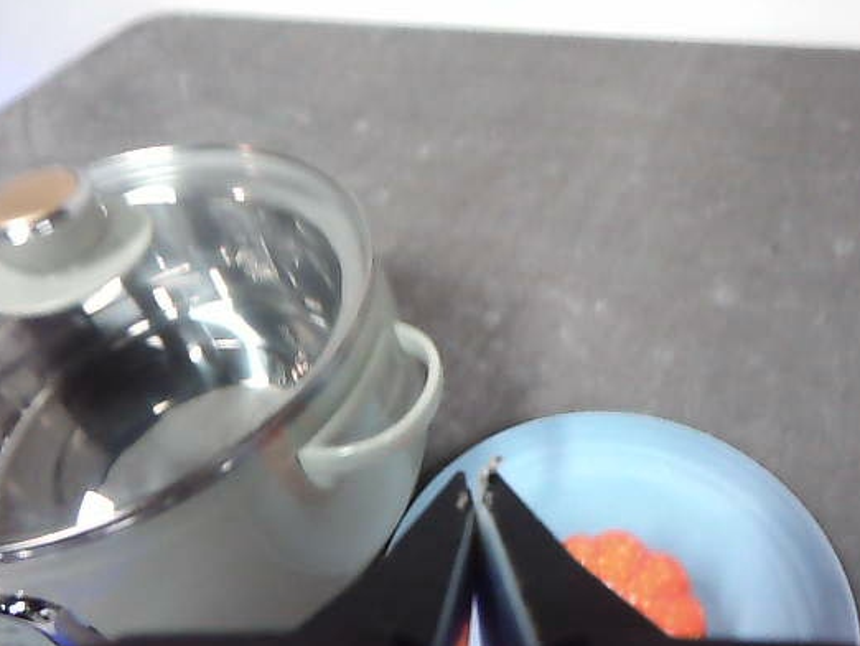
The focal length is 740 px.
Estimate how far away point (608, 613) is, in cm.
8.4
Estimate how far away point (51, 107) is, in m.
0.798
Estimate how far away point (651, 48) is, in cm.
69.8
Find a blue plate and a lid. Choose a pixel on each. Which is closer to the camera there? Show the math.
Blue plate: at (654, 478), depth ≈ 37.3 cm
Lid: at (249, 289), depth ≈ 41.1 cm
Depths: 37.3 < 41.1
Answer: blue plate
